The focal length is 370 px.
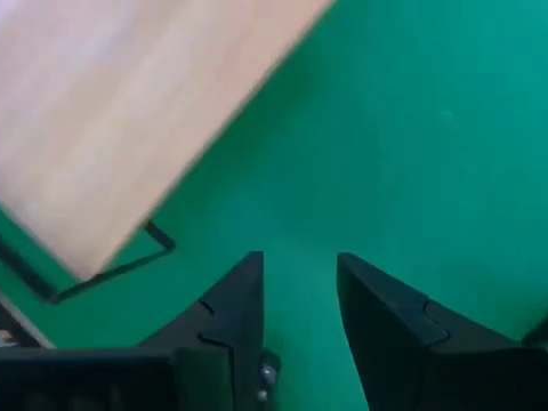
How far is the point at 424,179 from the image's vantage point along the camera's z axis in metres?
0.35

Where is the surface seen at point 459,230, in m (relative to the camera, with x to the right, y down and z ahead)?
(0.177, 0.023, 0.353)

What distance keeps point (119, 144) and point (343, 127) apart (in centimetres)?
21.1

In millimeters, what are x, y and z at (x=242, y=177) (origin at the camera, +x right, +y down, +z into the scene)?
(-31, -28, 369)

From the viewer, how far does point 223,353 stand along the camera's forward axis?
2.14 inches

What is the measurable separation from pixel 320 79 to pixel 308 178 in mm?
96

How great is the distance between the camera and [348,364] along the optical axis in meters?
0.37

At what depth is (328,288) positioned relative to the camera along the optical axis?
14.39 inches

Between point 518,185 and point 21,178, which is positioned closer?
point 21,178

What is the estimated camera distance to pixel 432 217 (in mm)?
354

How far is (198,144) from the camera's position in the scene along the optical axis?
0.22 metres

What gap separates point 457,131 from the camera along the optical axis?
349mm

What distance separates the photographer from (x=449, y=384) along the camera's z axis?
5.5 centimetres

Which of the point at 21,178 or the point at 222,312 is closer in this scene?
the point at 222,312

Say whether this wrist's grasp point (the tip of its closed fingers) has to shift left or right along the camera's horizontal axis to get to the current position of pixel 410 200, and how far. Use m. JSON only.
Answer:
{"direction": "right", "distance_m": 0.120}

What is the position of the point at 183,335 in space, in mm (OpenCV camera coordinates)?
(-15, 21, 61)

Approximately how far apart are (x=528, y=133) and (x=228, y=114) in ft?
0.96

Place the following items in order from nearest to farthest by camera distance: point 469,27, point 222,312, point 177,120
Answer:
point 222,312, point 177,120, point 469,27

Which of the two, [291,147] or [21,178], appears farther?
[291,147]

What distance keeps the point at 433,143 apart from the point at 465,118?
0.123 feet

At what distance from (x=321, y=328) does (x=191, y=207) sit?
17.7cm

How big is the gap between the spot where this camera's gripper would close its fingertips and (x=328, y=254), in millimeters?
260

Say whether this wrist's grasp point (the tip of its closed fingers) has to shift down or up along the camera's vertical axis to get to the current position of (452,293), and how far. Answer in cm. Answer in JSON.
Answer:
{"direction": "down", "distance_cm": 6.7}

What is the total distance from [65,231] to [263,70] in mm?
156

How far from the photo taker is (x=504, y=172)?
347mm

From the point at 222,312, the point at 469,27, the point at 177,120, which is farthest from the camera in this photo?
the point at 469,27

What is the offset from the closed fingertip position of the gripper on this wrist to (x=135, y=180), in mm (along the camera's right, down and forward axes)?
(-95, -34, 117)
